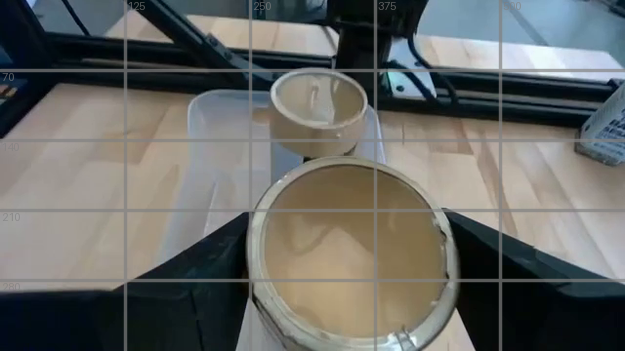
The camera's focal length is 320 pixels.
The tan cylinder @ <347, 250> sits 9 centimeters from the camera.
